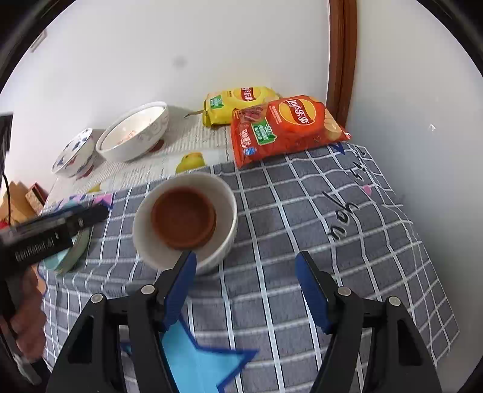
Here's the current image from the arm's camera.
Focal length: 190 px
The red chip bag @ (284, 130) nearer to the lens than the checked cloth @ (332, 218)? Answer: No.
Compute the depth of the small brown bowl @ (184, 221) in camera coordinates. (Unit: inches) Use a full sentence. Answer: The range from the camera to the small brown bowl @ (184, 221) is 8.0 in.
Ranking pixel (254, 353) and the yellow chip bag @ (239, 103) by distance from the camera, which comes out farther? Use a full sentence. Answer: Out of pixel (254, 353) and the yellow chip bag @ (239, 103), the one further from the camera is the yellow chip bag @ (239, 103).
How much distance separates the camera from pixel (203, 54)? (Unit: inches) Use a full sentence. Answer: Pixel (203, 54) lies at roughly 13.1 in from the camera.
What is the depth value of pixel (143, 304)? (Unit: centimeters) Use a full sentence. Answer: Pixel (143, 304) has a depth from the camera of 6.2 cm.
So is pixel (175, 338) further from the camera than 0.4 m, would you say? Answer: No.
